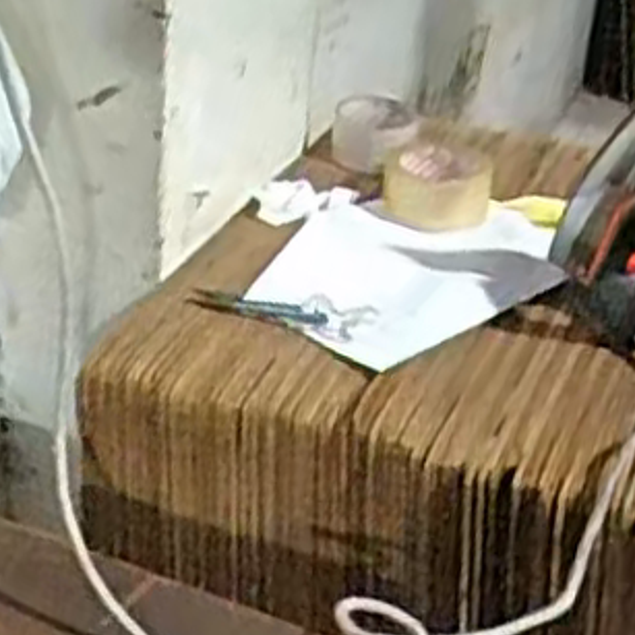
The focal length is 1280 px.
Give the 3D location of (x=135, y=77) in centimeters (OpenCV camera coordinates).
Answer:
(-14.0, -18.4, 99.0)

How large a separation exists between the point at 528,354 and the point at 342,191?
0.936 ft

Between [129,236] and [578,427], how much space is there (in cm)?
40.4

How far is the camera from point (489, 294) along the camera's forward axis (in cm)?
110.6

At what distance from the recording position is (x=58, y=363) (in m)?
1.19

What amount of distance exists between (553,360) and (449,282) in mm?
136

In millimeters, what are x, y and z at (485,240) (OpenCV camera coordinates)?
(153, -70, 1182)

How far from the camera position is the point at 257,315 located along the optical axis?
1046 mm

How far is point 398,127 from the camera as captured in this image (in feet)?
4.29

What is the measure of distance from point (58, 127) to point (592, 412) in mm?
474

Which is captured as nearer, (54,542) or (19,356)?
(54,542)

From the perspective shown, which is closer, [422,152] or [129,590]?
[129,590]

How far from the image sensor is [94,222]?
107.7 cm

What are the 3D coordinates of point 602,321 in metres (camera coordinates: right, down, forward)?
(0.231, 0.004, 1.045)

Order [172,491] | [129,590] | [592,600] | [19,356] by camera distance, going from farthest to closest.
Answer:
[19,356], [172,491], [592,600], [129,590]

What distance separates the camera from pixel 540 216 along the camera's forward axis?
47.82 inches

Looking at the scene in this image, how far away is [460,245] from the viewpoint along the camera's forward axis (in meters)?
1.19

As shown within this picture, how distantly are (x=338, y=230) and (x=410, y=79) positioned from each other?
1402 mm

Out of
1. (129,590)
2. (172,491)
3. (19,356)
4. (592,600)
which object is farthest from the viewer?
(19,356)

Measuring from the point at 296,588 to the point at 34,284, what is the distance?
358 millimetres

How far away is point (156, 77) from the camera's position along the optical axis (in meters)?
1.00

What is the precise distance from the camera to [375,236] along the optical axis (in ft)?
3.82
